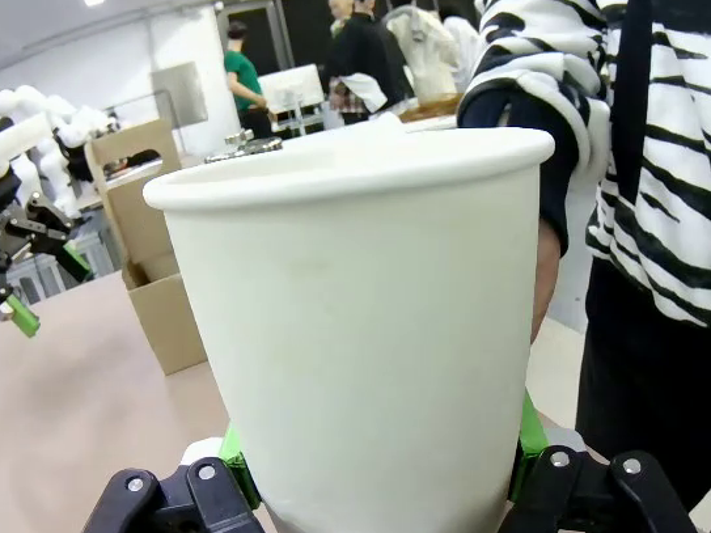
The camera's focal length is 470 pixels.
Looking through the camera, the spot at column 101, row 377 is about 0.435 meters away.
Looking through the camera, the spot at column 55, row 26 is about 4.081 meters away.
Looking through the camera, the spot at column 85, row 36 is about 4.722 meters away.
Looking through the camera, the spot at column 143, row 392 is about 0.398 meters away.
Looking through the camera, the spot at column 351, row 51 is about 2.664 meters away.
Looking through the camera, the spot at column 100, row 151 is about 0.397 meters away.
